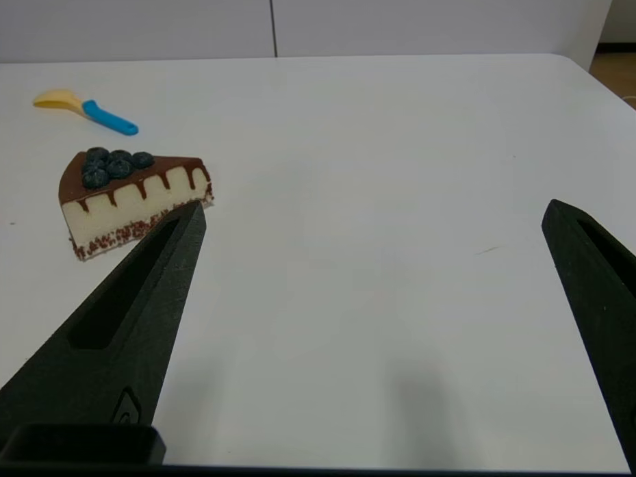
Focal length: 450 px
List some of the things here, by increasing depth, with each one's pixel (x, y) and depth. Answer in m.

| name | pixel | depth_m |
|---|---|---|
| chocolate cake slice | [107, 200] | 0.283 |
| blue and yellow spoon | [60, 98] | 0.494 |

